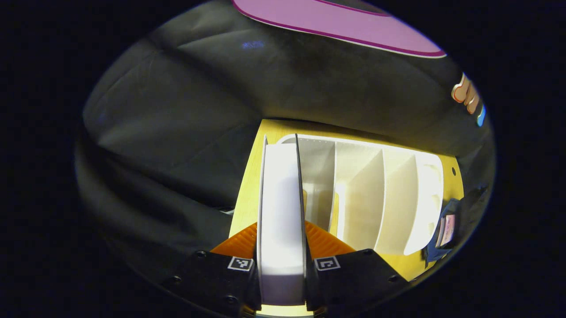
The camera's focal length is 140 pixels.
<question>Which one is more distant from the lens: the point at (269, 232) or the point at (283, 79)?</question>
<answer>Looks like the point at (283, 79).</answer>
<question>Work out how far the point at (283, 79) is from the point at (228, 101).</question>
<answer>Best guess: 135 mm.</answer>
<question>Say the depth of the point at (275, 160).</question>
<answer>136 mm, roughly.</answer>
<question>the depth at the point at (265, 245)?</question>
<answer>It's about 85 mm away.</answer>
